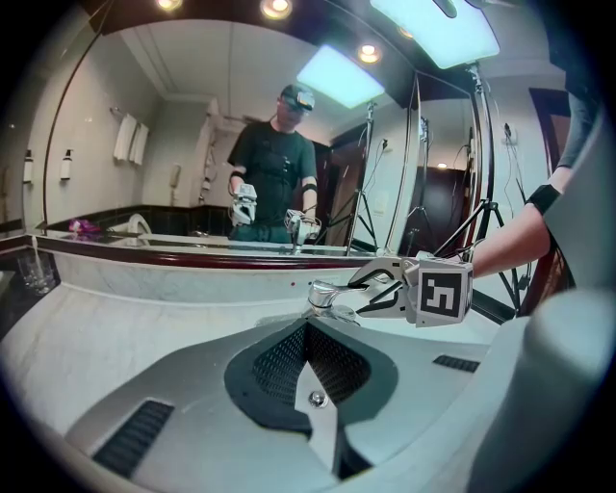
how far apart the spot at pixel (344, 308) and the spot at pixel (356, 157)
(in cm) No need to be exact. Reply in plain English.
Roughly 174 cm in a straight line.
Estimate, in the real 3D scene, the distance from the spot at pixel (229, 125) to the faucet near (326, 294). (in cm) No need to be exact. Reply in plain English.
roughly 239 cm
